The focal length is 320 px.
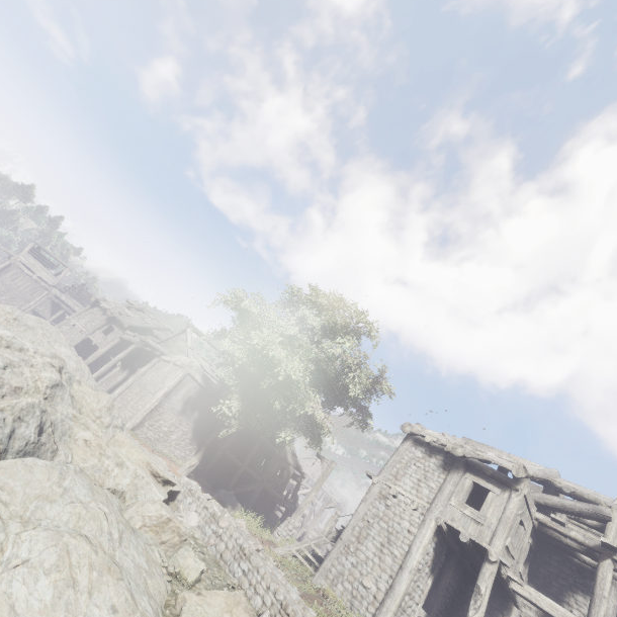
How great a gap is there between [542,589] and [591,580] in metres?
1.85

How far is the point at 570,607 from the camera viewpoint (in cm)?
1248

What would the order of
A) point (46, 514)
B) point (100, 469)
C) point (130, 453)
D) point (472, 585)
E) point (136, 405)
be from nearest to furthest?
point (46, 514)
point (100, 469)
point (130, 453)
point (472, 585)
point (136, 405)

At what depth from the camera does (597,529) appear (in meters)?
15.6

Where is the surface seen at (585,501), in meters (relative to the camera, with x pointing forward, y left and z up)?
(14.65, -12.70, -8.87)

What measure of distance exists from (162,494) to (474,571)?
14.7m

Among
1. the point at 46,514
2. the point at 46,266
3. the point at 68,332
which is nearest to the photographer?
the point at 46,514

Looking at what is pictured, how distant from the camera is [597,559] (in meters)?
12.3

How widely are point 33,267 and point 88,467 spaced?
44010 mm

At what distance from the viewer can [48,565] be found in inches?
172

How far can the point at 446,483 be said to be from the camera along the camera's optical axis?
13393mm

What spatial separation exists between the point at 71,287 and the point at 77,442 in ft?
160

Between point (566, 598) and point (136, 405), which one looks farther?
point (136, 405)

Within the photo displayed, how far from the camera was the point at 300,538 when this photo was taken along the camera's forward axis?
2568 cm

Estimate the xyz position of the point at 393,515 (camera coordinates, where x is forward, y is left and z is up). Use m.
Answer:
(13.43, -3.58, -8.65)

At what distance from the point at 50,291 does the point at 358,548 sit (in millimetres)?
46670

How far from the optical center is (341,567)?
41.7ft

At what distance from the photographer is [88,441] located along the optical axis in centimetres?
923

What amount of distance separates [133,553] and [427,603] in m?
13.5

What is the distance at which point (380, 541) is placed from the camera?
1285 cm

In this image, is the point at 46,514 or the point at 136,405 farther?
the point at 136,405

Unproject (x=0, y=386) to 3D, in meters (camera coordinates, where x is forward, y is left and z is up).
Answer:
(7.21, 6.76, -1.74)

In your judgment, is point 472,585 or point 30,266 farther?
point 30,266
